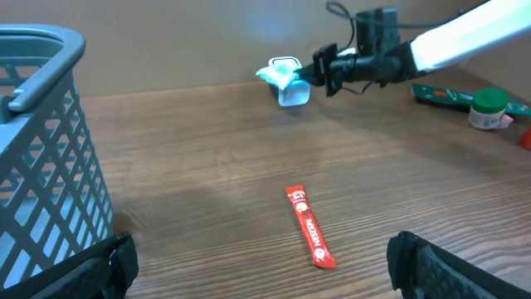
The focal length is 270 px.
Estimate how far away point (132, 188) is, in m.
0.474
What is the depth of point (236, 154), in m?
0.558
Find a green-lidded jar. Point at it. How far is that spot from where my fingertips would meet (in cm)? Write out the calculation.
Where the fingertips would meet: at (264, 245), depth ~ 9.5 cm
Green-lidded jar: at (491, 99), depth ~ 65.5 cm
Ahead = object depth - fingertip depth = 65.5 - 9.5 = 56.0 cm
Right of the fingertips ~ 55.3 cm
Down from the fingertips ~ -16.0 cm
Straight-line distance = sqrt(ahead**2 + right**2 + down**2) = sqrt(56.0**2 + 55.3**2 + (-16.0)**2) = 80.3 cm
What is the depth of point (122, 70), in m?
0.675
